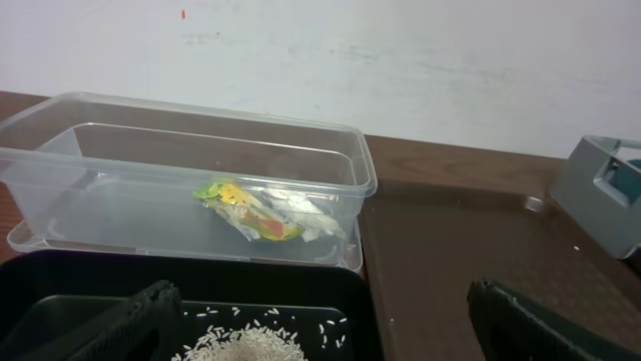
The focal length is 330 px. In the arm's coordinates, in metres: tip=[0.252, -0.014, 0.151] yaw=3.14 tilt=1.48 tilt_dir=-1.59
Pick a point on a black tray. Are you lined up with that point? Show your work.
Black tray: at (63, 285)
Where the gripper would land if lowered vertically: below the picture
Gap right in the picture ≈ -0.183 m
Gap up in the picture ≈ 0.112 m
Picture right, in the arm's axes = (cos(yaw), sin(yaw)) = (cos(3.14), sin(3.14)) = (-1.000, 0.002)
Picture up, in the arm's axes = (-sin(yaw), cos(yaw)) = (-0.002, -1.000)
Move = gap right * picture right + gap up * picture up = -0.183 * (-1.000, 0.002) + 0.112 * (-0.002, -1.000) = (0.183, -0.112) m
New position = tip + move = (0.252, -0.014) + (0.183, -0.112) = (0.435, -0.126) m
Distance to move = sqrt(0.183^2 + (-0.112)^2) = 0.215 m
Lined up (within 0.02 m)? 0.215 >= 0.02, so no
